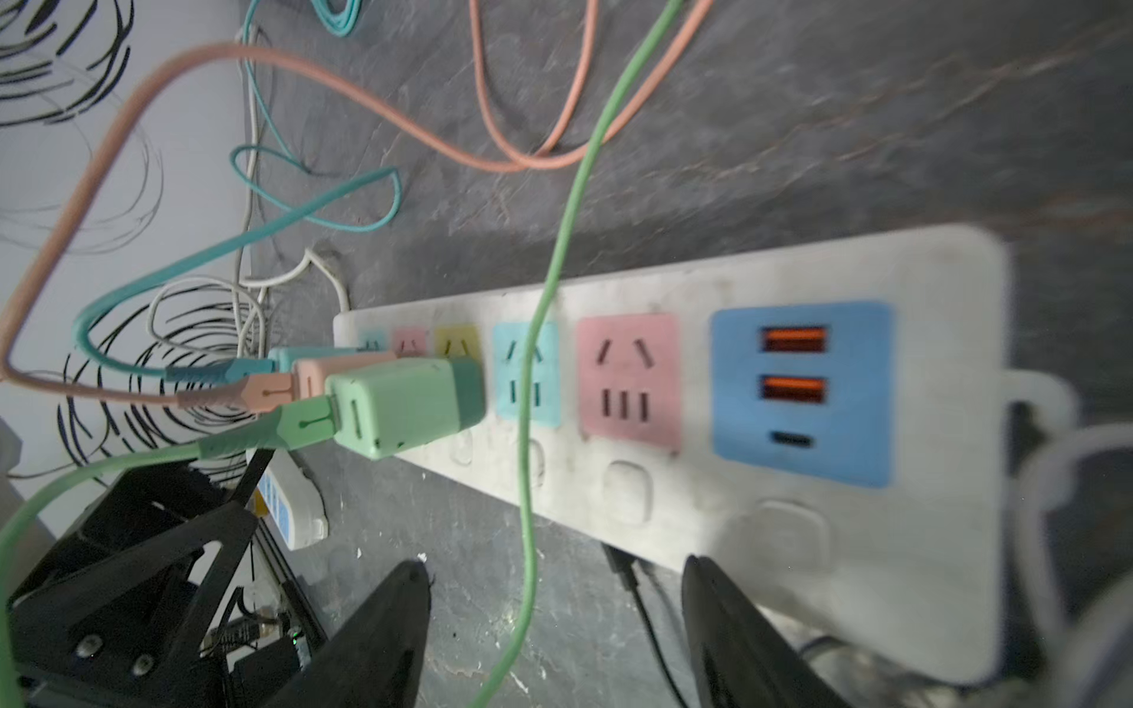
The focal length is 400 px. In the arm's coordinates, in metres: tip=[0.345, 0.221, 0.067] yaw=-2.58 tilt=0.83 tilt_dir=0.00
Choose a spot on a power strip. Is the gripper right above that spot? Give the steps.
Power strip: pixel (769, 414)
Spot straight below the gripper: (624, 532)
Gap right in the image ≈ 0.037 m
Gap up in the image ≈ 0.038 m
Image right, in the arm's axes = (cos(yaw), sin(yaw)) = (cos(-2.58), sin(-2.58)) = (-0.846, -0.533)
Image up, in the arm's axes = (-sin(yaw), cos(yaw)) = (0.533, -0.846)
Move = gap right · image right + gap up · image up = 0.037 · (-0.846, -0.533) + 0.038 · (0.533, -0.846) = (-0.011, -0.052) m
New position = tip + move = (0.345, 0.221) + (-0.011, -0.052) = (0.334, 0.169) m
Distance to move = √((-0.011)² + (-0.052)²) = 0.053 m
Lined up (within 0.02 m)? 0.053 ≥ 0.02, so no
